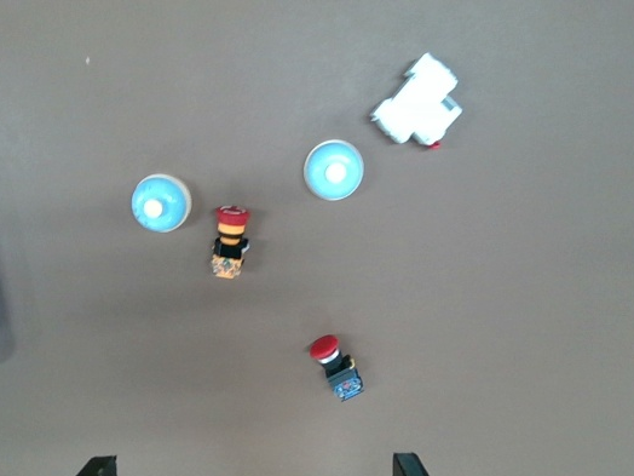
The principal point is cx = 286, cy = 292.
Where would the blue dome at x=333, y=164 be in the camera's coordinate system (x right, y down, z forward)? Give x, y, z in metres.
(0.048, -0.132, 0.480)

